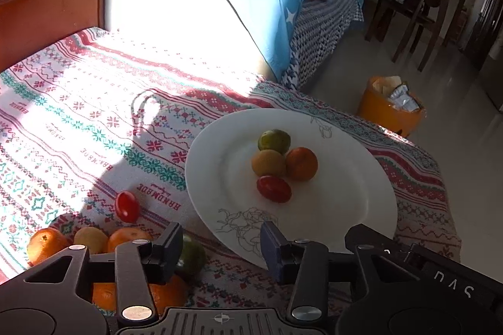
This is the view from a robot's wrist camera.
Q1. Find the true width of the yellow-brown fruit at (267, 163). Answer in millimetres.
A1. 30 mm

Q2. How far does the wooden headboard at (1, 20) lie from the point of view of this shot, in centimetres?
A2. 26.2 cm

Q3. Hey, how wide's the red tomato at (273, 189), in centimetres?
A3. 2.0 cm

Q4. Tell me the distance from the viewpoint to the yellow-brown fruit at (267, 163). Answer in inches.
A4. 9.9 in

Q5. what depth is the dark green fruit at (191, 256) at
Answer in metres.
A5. 0.177 m

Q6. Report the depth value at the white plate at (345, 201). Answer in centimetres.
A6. 25.2 cm

